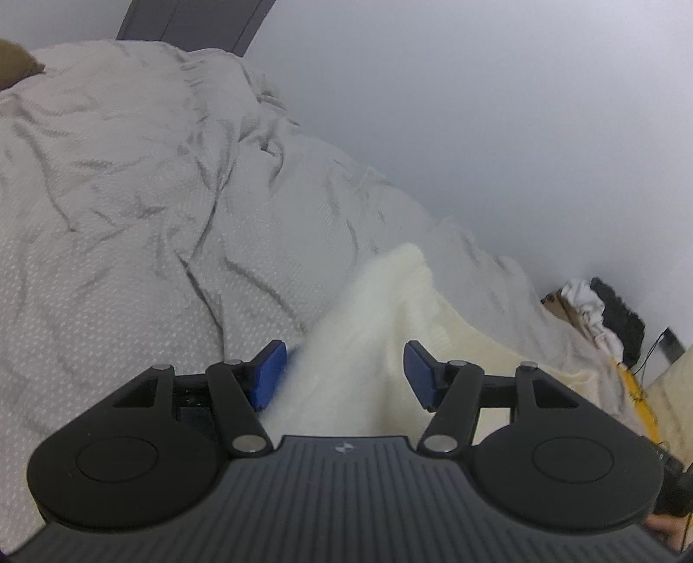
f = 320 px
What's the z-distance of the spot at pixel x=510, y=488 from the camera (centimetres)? 4.3cm.
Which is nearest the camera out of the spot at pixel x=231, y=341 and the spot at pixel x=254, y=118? The spot at pixel x=231, y=341.
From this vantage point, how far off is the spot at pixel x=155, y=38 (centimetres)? 115.8cm.
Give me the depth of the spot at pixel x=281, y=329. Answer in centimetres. 25.8cm.
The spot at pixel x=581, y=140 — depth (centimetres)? 89.0cm.
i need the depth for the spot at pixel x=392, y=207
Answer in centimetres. 64.8cm.
